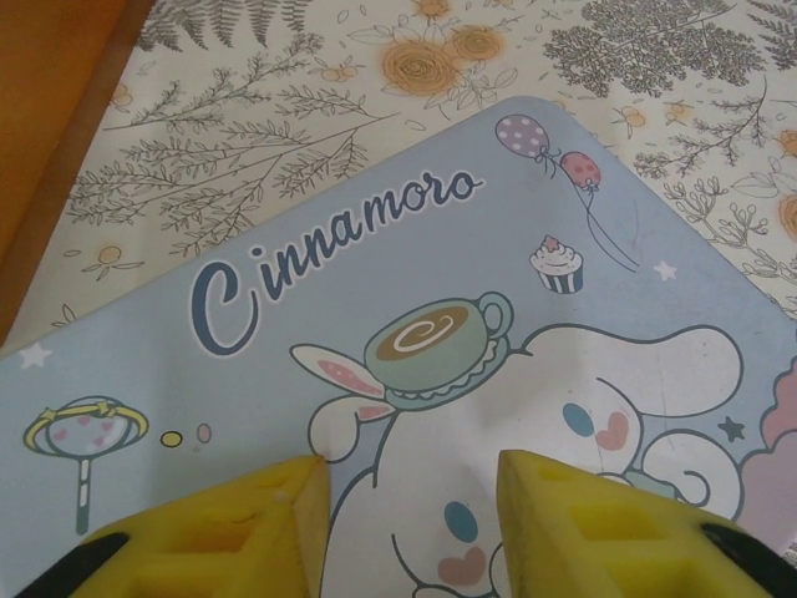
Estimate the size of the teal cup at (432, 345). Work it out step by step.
Actual size ≈ 3.7 cm
Edges: (373, 375), (510, 306)
Size in pixels = sqrt((510 - 373)^2 + (375 - 306)^2) = 153 px
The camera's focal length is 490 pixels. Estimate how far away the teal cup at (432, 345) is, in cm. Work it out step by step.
Distance = focal length * actual size / size in pixels = 490 * 3.7 / 153 = 11.8 cm
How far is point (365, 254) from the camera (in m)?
0.12
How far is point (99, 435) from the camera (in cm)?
9.4
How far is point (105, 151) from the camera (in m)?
0.22
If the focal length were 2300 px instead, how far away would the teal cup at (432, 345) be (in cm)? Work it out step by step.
Distance = focal length * actual size / size in pixels = 2300 * 3.7 / 153 = 55.6 cm
